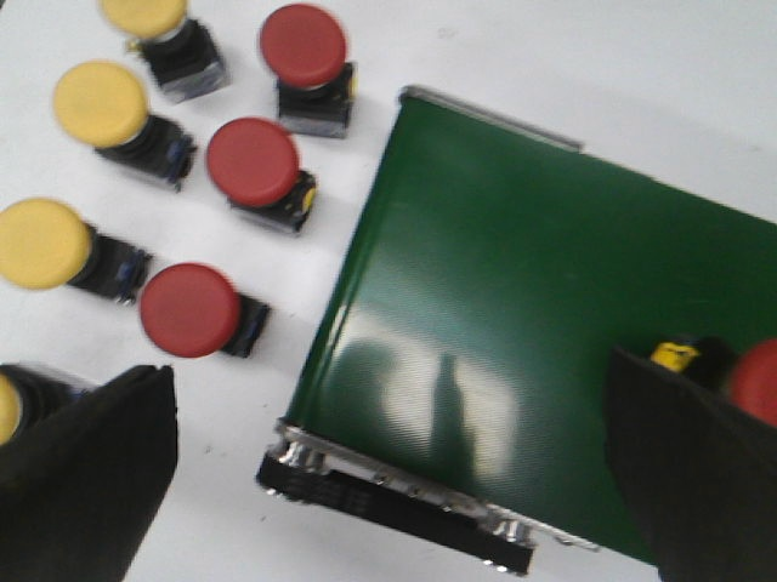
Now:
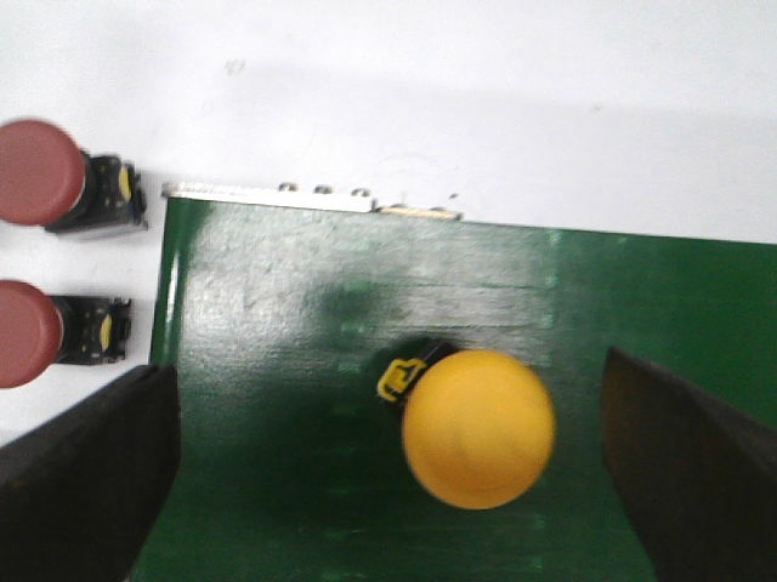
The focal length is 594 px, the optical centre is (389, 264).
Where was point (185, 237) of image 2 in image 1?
[412, 130]
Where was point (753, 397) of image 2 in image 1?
out of view
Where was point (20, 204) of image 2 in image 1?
[296, 65]
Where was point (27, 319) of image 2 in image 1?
[277, 154]
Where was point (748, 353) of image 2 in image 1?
out of view
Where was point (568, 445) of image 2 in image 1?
hidden
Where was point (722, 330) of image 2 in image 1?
out of view
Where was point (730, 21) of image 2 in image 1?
out of view
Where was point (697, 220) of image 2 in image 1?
out of view
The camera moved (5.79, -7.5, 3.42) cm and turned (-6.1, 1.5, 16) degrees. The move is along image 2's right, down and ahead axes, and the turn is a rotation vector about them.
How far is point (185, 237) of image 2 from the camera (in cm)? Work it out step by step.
In image 1: (412, 130)
Lens distortion: small
Corrected for the turn = (412, 130) rotated by (6.1, -1.5, -16) degrees = (349, 63)
Parallax in y = 63 - 237 = -174 px
Pixels from centre = 63 - 264 = -201 px
Depth = (focal length · move down - pixels from centre · move ahead) / parallax = (594 · (-7.5) - (-201) · 3.42) / (-174) = (-4455 - (-687.42)) / (-174) = -3767.58 / (-174) = 21.7 cm
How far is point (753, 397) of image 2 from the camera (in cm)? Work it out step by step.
In image 1: out of view, so can't triangulate
Depth by eye ≈ 22.6 cm
